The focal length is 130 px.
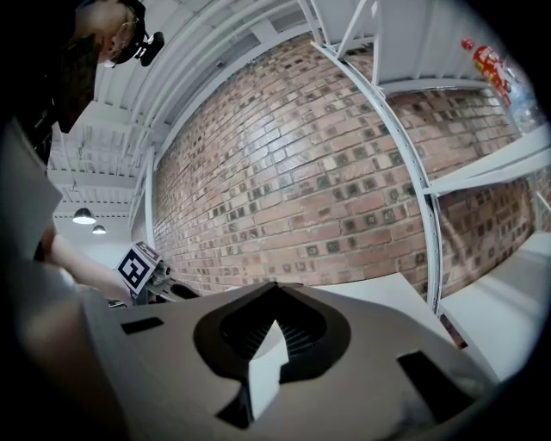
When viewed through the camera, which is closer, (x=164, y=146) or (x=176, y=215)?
(x=176, y=215)

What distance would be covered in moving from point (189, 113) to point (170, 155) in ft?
1.75

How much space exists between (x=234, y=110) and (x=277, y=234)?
84.4cm

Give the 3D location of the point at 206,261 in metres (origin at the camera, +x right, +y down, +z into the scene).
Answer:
(-0.488, 0.304, 0.817)

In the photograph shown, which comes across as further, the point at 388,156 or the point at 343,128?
the point at 343,128

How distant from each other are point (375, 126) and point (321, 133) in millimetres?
218

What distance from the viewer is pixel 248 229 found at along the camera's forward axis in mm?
633

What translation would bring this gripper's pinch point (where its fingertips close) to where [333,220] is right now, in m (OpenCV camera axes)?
(0.216, -0.045, 0.345)

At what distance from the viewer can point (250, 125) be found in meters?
0.63

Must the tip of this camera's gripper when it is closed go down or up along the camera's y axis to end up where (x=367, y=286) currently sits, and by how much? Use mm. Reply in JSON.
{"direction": "down", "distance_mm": 176}

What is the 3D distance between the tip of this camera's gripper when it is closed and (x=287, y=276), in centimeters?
47.7

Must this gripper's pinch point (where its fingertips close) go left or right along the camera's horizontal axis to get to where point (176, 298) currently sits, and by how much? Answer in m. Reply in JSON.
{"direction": "left", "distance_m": 0.180}

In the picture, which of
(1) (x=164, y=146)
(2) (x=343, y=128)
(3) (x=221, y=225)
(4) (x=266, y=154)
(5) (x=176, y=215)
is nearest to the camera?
(2) (x=343, y=128)

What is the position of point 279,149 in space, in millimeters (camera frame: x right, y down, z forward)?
(14, -311, 550)

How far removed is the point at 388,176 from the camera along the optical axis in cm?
35.6

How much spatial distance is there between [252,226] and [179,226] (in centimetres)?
85.9

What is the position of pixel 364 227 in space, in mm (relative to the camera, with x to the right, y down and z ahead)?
(308, 35, 402)

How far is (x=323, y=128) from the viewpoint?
45.6 cm

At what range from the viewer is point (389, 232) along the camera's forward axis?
360 mm

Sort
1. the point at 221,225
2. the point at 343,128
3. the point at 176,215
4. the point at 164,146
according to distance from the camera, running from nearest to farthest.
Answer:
the point at 343,128, the point at 221,225, the point at 176,215, the point at 164,146

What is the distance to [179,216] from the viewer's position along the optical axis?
1.01m

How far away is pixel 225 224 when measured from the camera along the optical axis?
0.71 m

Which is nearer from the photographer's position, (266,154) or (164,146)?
(266,154)

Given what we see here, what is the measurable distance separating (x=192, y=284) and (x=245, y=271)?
0.71 meters

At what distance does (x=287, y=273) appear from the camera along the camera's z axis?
53.8 centimetres

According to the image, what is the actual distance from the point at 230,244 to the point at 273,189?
1.267 ft

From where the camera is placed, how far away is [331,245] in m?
0.45
